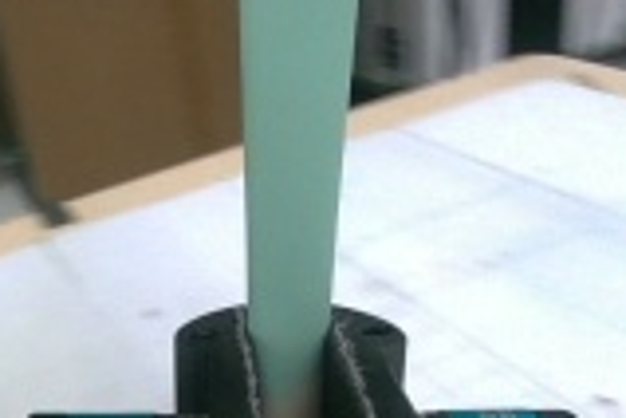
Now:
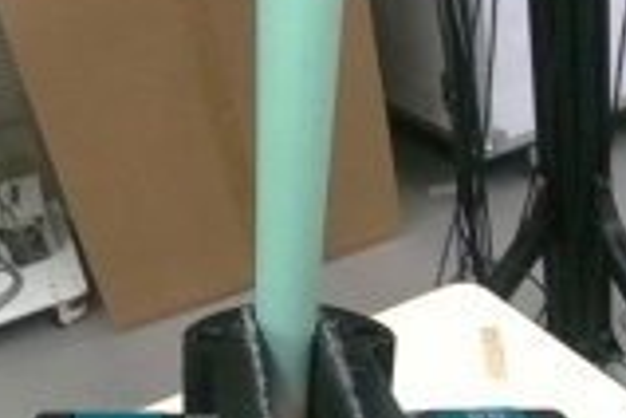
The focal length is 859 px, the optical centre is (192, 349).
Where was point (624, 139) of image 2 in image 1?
hidden
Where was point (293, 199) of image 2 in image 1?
moved
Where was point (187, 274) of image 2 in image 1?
hidden
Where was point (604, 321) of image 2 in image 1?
hidden
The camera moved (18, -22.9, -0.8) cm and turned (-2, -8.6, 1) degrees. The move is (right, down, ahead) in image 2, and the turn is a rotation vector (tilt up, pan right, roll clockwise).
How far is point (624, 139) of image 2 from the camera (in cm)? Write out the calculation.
In image 1: hidden, so can't triangulate
Estimated depth ≈ 214.9 cm
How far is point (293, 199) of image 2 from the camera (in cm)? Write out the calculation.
In image 1: it moved, so can't triangulate
Estimated depth ≈ 8.8 cm
